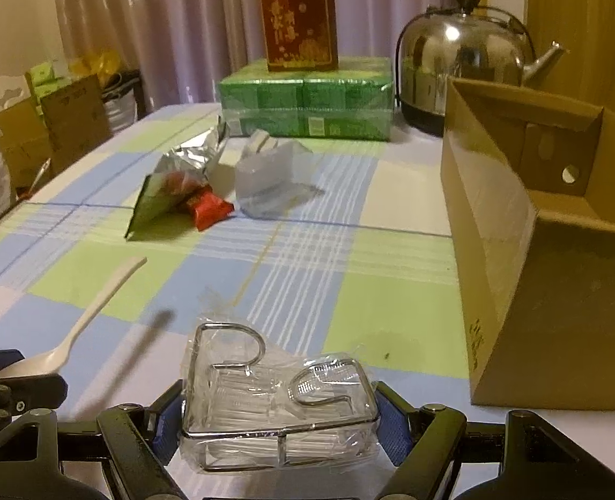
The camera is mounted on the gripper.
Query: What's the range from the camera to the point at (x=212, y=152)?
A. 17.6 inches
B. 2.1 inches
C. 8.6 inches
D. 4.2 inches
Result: A.
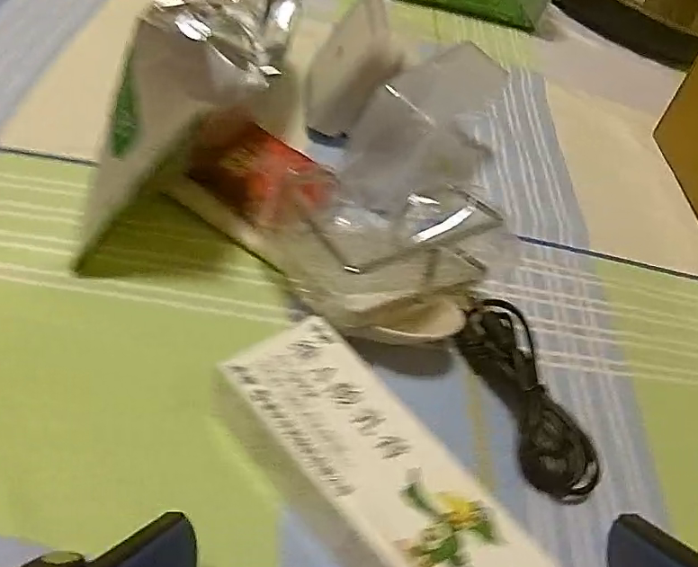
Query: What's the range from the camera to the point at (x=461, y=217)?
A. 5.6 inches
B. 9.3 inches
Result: B.
